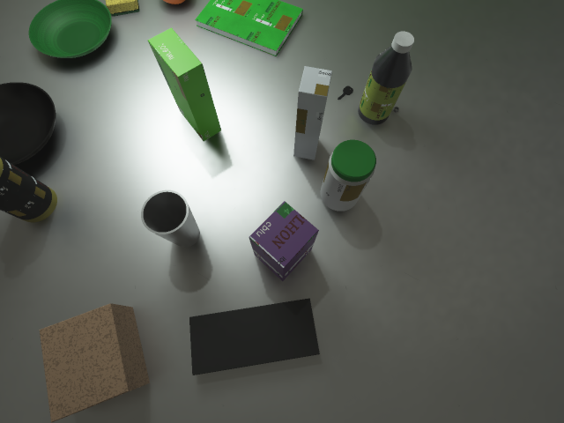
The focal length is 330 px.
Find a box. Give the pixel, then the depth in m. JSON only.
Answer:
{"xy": [283, 240], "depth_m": 0.455}

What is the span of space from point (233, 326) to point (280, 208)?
19.6 centimetres

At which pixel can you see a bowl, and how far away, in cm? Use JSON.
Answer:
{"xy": [70, 27], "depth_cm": 73.4}

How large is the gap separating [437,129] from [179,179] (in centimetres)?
50.7

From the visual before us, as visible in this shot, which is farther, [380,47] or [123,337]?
[380,47]

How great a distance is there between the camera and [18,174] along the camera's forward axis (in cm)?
50.9

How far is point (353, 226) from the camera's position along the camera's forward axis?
1.917ft

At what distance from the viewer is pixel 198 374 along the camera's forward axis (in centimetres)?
50.3

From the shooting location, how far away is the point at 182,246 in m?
0.559

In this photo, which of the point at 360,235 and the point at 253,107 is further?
the point at 253,107

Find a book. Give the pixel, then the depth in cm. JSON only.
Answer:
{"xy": [251, 22], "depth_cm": 72.7}

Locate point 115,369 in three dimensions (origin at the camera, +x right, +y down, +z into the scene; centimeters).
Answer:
(-21.7, 20.7, 43.5)

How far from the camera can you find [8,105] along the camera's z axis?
25.64 inches

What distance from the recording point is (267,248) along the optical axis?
450 mm

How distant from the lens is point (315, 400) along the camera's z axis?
0.492 m

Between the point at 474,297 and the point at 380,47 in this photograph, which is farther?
the point at 380,47

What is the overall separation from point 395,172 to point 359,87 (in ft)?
0.658

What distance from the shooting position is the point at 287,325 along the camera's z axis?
1.657ft

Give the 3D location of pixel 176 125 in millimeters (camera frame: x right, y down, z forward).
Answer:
(-207, -169, 654)

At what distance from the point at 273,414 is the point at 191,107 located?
1.608 ft
